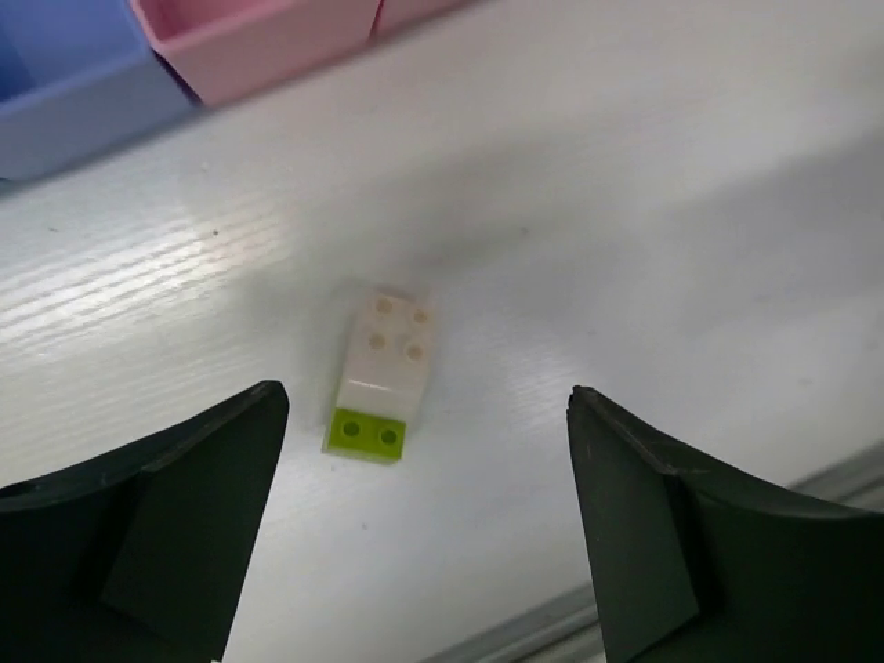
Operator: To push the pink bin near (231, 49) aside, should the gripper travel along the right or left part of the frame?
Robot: left
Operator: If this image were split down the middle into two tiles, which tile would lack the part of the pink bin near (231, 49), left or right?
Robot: right
